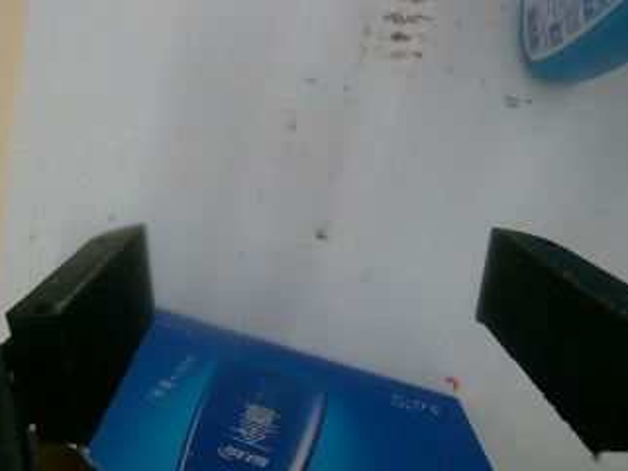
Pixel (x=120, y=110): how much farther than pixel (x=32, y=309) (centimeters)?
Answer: That's about 22.7 cm.
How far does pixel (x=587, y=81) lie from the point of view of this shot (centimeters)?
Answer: Somewhere near 27.2 cm.
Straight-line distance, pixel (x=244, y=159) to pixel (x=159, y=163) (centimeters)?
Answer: I get 6.2 cm.
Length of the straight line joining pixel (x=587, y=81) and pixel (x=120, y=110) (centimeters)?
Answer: I'd say 30.2 cm.
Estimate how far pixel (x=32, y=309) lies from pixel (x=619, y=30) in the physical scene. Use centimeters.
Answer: They're about 24.0 cm apart.
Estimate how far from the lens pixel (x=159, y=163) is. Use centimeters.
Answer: Depth: 29.4 cm.
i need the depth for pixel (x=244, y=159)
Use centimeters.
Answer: It's about 29.0 cm away.
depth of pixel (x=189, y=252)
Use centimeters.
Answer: Around 30.1 cm.
